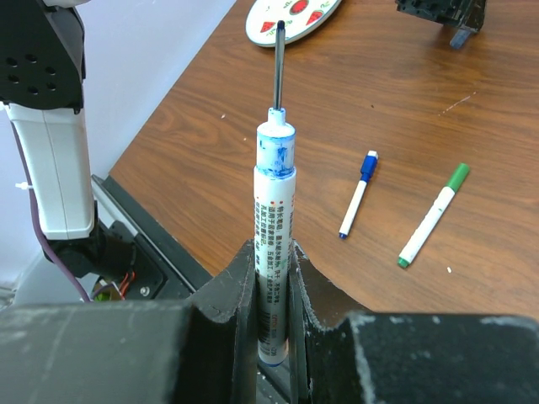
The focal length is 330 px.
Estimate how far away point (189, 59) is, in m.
0.749
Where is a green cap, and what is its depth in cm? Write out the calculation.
Position in the image: (456, 181)
Edges: (451, 187), (466, 165)
Apparent span = sqrt((466 - 451)**2 + (187 - 165)**2) = 27 px
Real span ~ 2.8 cm
Distance from the camera = focal length * real span / apparent span = 330 * 2.8 / 27 = 34.2 cm
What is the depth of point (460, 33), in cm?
40.1
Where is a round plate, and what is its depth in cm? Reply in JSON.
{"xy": [301, 16], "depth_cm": 58.3}
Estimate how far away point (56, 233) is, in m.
0.402
